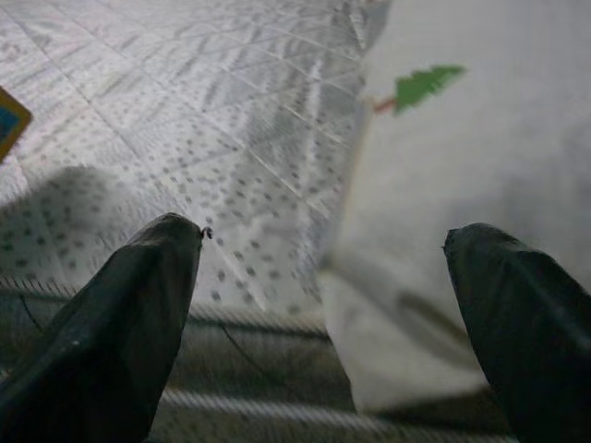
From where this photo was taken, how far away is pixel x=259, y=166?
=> Around 379 mm
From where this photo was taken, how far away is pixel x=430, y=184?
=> Around 193 mm
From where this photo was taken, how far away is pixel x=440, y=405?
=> Around 219 mm
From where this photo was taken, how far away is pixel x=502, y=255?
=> Around 78 mm
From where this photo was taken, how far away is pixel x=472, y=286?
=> Around 91 mm
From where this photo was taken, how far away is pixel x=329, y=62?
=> Around 596 mm
